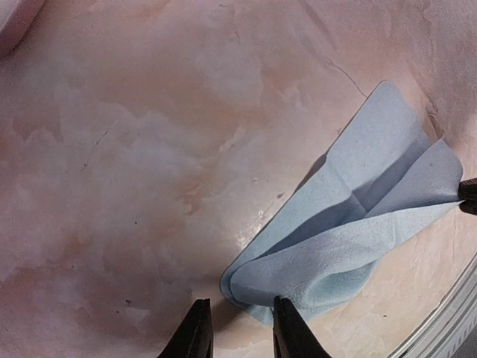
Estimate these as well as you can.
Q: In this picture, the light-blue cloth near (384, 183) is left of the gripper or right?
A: The light-blue cloth near (384, 183) is positioned to the gripper's right.
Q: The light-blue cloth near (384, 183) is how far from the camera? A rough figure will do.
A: Relative to the camera, the light-blue cloth near (384, 183) sits at a depth of 121 millimetres.
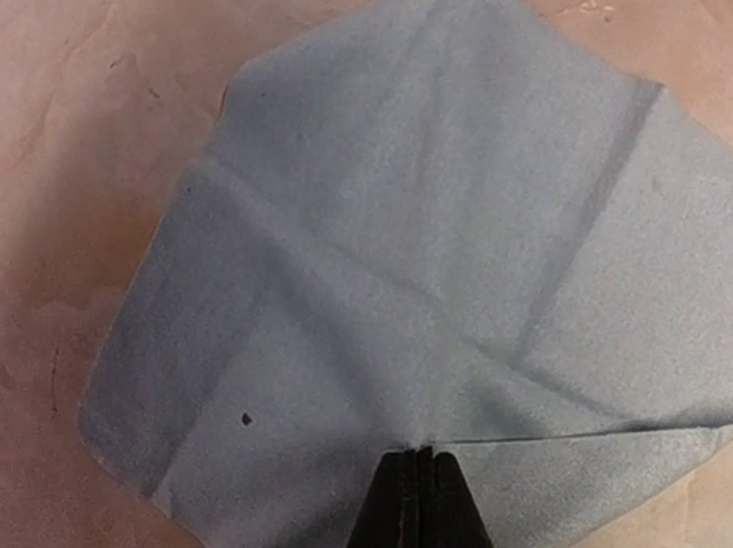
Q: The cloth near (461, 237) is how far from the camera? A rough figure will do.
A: Relative to the camera, the cloth near (461, 237) sits at a depth of 108 millimetres.
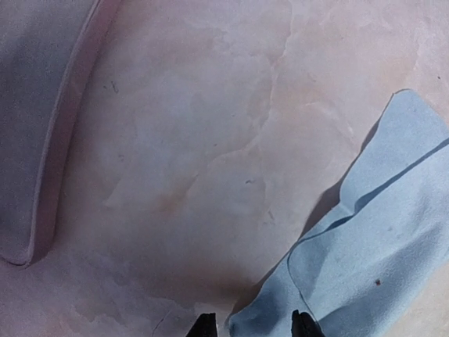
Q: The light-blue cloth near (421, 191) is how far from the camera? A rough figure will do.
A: Relative to the camera, the light-blue cloth near (421, 191) sits at a depth of 104 millimetres.
